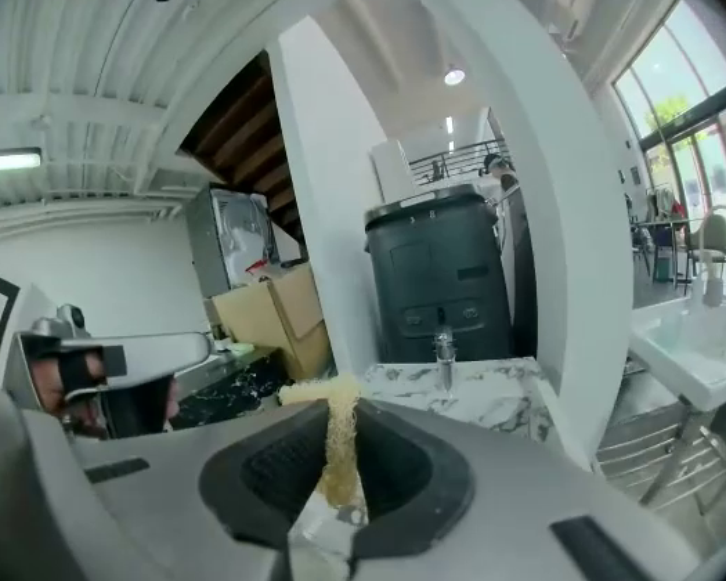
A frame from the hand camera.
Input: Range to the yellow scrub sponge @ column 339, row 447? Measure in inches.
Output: Approximately 4 inches.
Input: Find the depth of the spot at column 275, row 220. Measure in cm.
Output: Depth: 259 centimeters.
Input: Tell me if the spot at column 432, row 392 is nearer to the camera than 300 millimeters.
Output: Nope.
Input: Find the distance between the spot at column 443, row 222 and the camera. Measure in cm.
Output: Roughly 76 centimeters.
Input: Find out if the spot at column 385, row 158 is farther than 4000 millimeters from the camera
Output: Nope.
